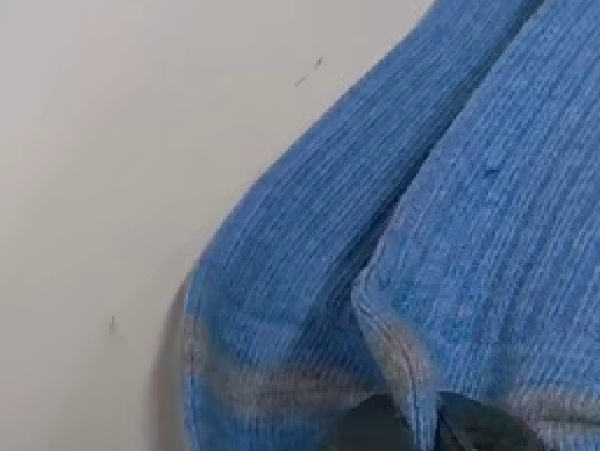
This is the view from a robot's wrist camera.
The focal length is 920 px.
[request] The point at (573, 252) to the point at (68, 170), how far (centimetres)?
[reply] approx. 7.5 cm
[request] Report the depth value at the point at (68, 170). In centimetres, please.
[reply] approx. 14.2 cm
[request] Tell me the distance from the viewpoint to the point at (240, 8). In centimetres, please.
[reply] approx. 17.3 cm
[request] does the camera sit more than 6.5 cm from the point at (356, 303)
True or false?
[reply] true
